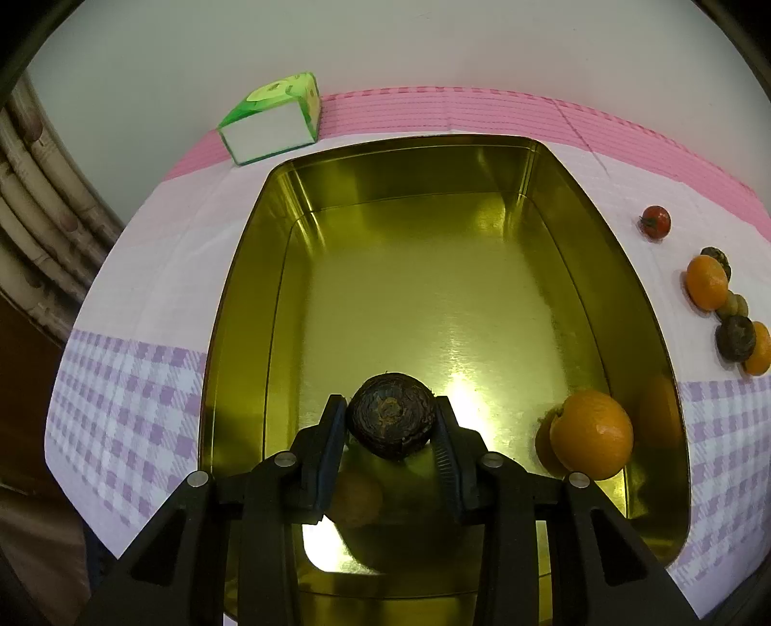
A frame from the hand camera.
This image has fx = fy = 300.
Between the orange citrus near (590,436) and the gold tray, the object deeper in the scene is the gold tray.
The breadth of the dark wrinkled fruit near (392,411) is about 1.3 inches.
